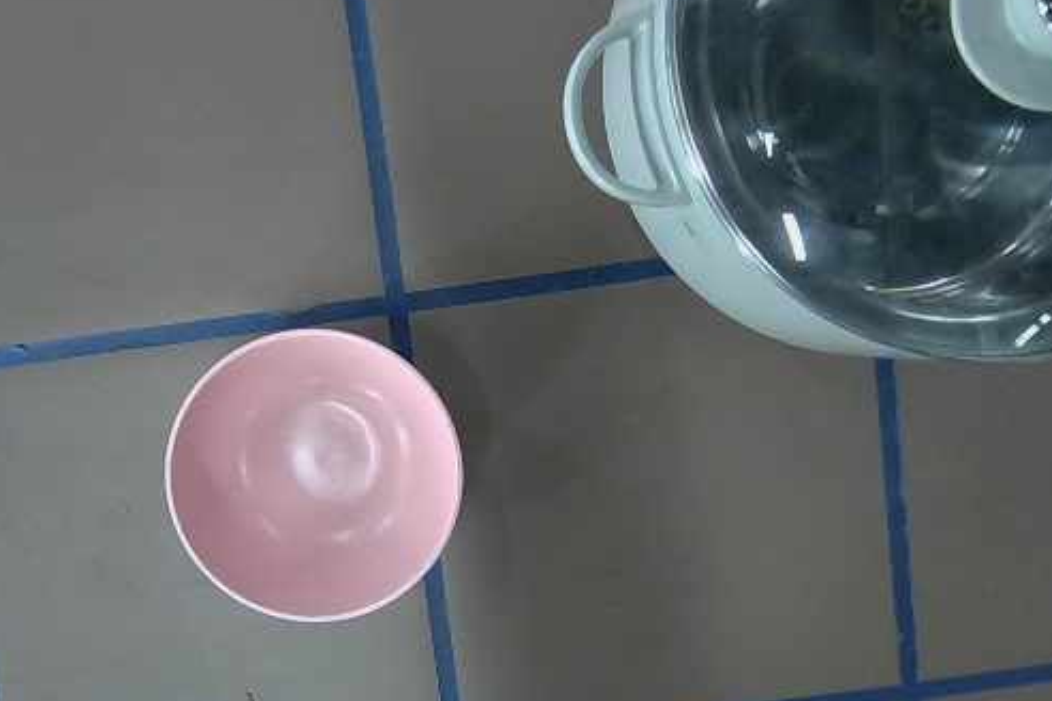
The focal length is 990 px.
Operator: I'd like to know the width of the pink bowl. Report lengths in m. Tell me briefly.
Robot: 0.134 m wide.
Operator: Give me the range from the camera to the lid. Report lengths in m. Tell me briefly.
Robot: Roughly 0.426 m from the viewpoint.
